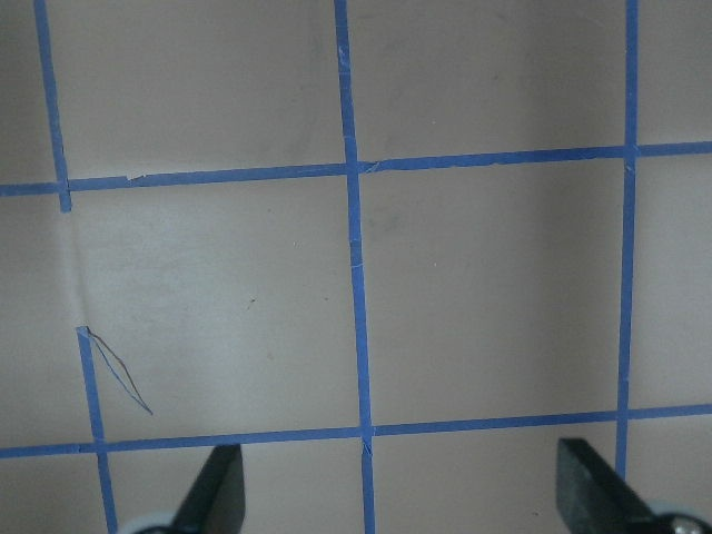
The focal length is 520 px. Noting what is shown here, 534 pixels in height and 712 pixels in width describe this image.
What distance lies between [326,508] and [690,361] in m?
0.37

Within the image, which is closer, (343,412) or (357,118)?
(357,118)

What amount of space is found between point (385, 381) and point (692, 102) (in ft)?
1.17

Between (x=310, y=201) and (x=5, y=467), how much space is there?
1.253 feet

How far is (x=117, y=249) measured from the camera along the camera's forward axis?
450 mm

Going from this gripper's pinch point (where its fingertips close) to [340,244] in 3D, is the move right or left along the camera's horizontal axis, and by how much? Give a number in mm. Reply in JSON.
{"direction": "left", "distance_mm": 27}

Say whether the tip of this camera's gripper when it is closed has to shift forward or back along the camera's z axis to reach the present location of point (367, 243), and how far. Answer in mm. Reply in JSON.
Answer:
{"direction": "forward", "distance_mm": 292}

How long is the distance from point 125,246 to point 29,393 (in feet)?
0.55

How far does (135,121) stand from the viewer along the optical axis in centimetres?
43.3

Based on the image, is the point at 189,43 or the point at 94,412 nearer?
the point at 189,43

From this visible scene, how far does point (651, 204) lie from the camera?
1.476ft

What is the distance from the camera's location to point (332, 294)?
45.9 centimetres

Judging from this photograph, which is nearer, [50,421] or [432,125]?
[432,125]

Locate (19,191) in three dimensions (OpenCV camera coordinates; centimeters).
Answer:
(-29.0, -6.4, 44.1)

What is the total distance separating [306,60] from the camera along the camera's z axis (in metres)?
0.43

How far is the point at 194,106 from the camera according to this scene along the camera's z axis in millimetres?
431

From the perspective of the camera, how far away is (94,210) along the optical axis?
0.44 m

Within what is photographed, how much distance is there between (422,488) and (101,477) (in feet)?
0.99

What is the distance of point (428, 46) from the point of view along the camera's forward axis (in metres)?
0.43

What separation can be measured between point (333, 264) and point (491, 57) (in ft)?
0.71

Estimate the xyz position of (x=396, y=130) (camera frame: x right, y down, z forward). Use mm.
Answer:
(32, -115, 437)

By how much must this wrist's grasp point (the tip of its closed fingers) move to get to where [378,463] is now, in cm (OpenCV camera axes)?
(0.7, 12.7, 32.6)

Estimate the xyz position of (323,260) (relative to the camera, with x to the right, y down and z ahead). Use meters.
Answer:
(-0.031, -0.005, 0.454)

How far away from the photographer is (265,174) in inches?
17.36

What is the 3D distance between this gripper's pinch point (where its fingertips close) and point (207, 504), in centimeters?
6.5
